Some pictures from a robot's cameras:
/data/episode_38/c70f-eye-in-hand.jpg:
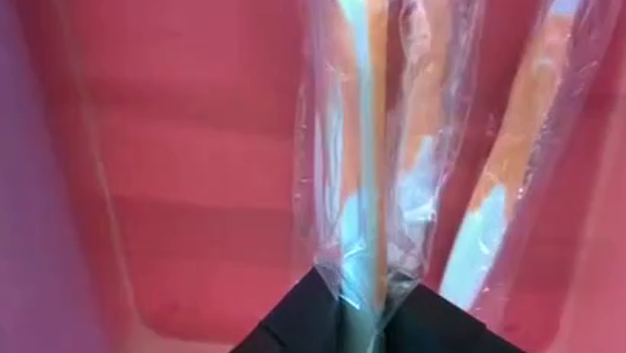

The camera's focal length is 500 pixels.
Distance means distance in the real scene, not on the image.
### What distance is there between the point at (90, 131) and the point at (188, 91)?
Roughly 3.9 cm

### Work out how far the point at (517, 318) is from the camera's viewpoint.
Roughly 18.2 cm

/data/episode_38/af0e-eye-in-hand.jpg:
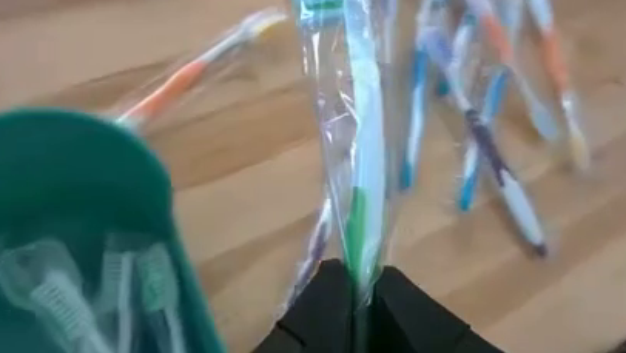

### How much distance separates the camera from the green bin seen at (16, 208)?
Roughly 25.3 cm

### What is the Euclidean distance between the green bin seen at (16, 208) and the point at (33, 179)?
Roughly 3.4 cm

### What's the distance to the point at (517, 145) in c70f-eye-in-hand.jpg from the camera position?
Roughly 15.3 cm

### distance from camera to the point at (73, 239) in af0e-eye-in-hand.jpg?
Roughly 27.2 cm

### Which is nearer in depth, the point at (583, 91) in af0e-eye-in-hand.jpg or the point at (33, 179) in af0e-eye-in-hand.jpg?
The point at (33, 179) in af0e-eye-in-hand.jpg

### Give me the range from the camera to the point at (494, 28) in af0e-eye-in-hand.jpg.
Roughly 40.3 cm

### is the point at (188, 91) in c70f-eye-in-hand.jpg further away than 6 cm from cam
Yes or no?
Yes

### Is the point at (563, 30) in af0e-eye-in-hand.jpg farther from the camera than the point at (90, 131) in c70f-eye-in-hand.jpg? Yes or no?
Yes

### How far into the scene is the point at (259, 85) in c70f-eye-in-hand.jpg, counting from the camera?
Roughly 15.5 cm

